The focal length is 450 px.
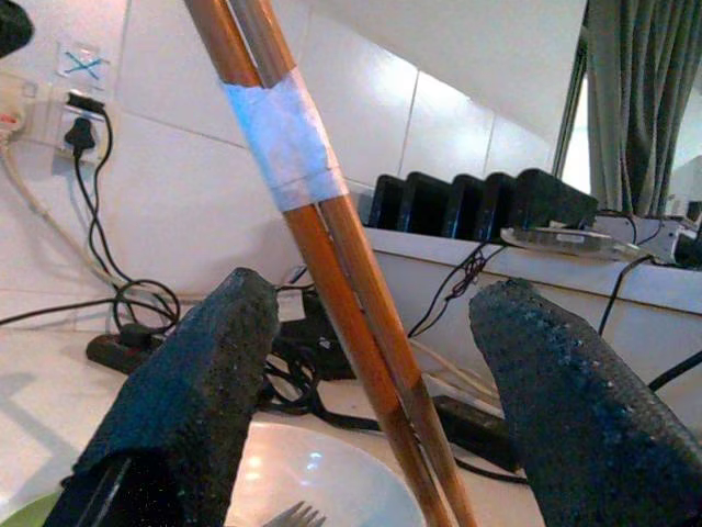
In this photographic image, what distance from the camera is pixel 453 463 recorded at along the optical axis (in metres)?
0.12

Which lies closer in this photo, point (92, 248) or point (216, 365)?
point (216, 365)

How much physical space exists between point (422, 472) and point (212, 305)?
0.07m

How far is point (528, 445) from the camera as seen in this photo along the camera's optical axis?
78mm

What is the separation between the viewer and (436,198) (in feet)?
2.70

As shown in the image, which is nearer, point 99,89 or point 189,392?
point 189,392

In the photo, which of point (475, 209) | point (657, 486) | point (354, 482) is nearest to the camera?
point (657, 486)

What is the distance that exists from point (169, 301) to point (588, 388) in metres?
0.70

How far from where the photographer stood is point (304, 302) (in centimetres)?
70.1

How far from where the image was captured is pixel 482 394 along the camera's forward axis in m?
0.57

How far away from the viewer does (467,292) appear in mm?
631

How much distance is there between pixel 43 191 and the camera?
23.07 inches

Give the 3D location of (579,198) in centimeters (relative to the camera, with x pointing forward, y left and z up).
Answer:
(67.0, -35.2, 9.5)

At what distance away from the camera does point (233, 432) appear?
71 mm

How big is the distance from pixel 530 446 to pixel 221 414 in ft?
0.17

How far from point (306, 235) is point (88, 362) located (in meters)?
0.56

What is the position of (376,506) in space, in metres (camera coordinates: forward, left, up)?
(0.263, -0.017, -0.147)

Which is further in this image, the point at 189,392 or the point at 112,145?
the point at 112,145

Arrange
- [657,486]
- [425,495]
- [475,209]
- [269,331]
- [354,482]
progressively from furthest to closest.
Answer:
[475,209], [354,482], [425,495], [269,331], [657,486]

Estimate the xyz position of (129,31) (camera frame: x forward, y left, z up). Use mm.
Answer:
(626, 312, 327)

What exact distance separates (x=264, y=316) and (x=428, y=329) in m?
0.60

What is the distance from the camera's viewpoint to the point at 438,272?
68.0 centimetres

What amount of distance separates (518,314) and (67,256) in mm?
682
